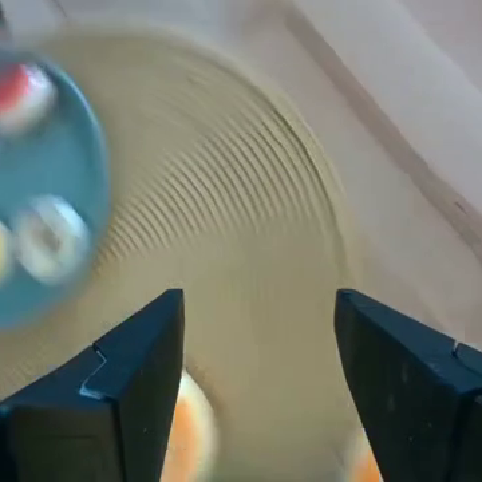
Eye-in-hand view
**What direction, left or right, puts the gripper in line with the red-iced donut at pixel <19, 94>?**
Left

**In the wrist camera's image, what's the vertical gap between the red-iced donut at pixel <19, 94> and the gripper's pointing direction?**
4.5 cm up

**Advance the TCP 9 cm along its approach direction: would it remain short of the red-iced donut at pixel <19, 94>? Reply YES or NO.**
YES

